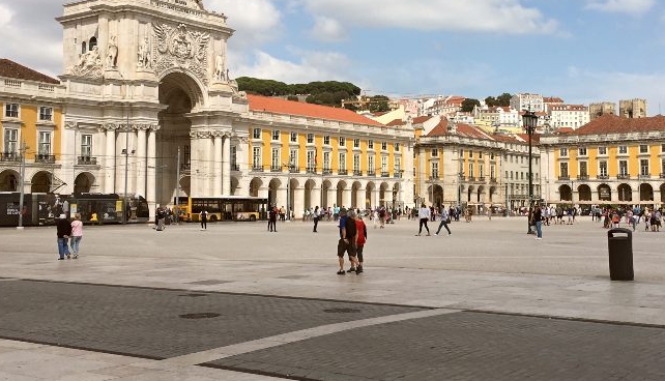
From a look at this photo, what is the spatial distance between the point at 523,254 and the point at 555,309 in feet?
42.2

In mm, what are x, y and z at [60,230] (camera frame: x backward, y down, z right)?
(-23826, 1225, -8433)

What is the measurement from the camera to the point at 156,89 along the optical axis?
2860 inches

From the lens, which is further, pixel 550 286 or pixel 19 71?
pixel 19 71

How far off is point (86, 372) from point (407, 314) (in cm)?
514

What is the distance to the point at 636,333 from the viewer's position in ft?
30.8

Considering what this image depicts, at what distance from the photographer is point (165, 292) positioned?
591 inches

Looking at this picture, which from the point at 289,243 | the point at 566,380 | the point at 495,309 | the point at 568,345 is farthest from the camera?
the point at 289,243

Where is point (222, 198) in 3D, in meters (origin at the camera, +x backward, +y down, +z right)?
(-69.48, 0.69, -10.14)

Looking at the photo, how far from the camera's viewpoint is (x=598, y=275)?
1694cm

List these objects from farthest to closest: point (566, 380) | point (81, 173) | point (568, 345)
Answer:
point (81, 173) → point (568, 345) → point (566, 380)

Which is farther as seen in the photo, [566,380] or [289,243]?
[289,243]

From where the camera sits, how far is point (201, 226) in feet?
194

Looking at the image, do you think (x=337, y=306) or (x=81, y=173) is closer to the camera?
(x=337, y=306)

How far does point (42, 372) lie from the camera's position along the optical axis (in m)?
7.81

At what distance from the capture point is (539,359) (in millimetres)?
7931

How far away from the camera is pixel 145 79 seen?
7155 cm

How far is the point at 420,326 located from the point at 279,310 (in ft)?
9.11

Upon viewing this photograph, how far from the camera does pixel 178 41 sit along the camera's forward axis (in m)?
76.3

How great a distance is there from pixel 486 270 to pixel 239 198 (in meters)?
54.0

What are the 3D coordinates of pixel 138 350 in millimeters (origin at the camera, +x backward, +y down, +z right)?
(-8858, 1851, -2239)

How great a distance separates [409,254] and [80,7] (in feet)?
198

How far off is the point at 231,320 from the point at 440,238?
83.7ft
